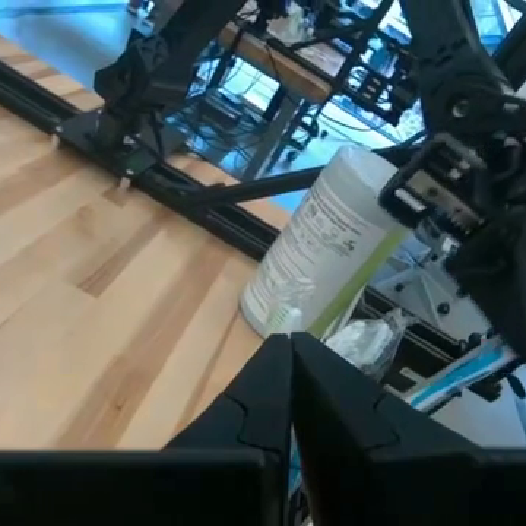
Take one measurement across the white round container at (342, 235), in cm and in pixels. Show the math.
Actual size ≈ 9.8 cm
Edge pixels: (288, 223), (368, 277)
Size in the image = sqrt((368 - 288)^2 + (277 - 223)^2) = 97 px
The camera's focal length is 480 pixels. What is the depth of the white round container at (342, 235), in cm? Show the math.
Depth = focal length * actual size / size in the image = 480 * 9.8 / 97 = 48.5 cm
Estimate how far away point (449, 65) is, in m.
0.348
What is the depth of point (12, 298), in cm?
41.5
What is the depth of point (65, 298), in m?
0.443
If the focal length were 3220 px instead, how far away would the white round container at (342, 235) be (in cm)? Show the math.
Depth = focal length * actual size / size in the image = 3220 * 9.8 / 97 = 325.3 cm
